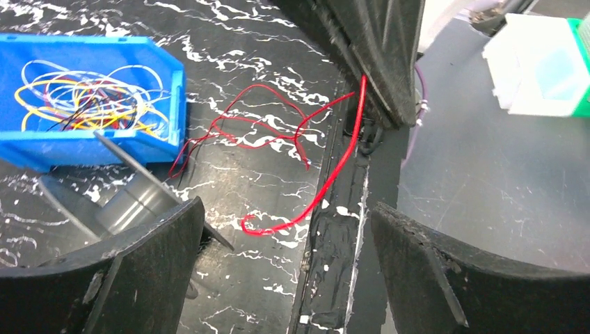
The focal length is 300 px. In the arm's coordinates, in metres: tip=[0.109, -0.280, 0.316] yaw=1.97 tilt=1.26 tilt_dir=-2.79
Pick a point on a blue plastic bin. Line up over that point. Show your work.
Blue plastic bin: pixel (37, 149)
Spot straight below the gripper: (261, 261)
Offset right in the picture ≈ -0.290 m
Offset up in the picture ≈ 0.127 m
Picture right, in the arm's axes = (cos(yaw), sin(yaw)) = (cos(1.97), sin(1.97)) = (-0.389, 0.921)
Picture up, in the arm's axes = (-sin(yaw), cos(yaw)) = (-0.921, -0.389)
Move = offset right * picture right + offset up * picture up = -0.290 * (-0.389, 0.921) + 0.127 * (-0.921, -0.389) = (-0.004, -0.316) m
Target = tip + move = (0.109, -0.280) + (-0.004, -0.316) = (0.105, -0.596) m
Distance to move = sqrt((-0.004)^2 + (-0.316)^2) = 0.316 m
Lined up to begin with (within 0.02 m)? 0.316 >= 0.02, so no
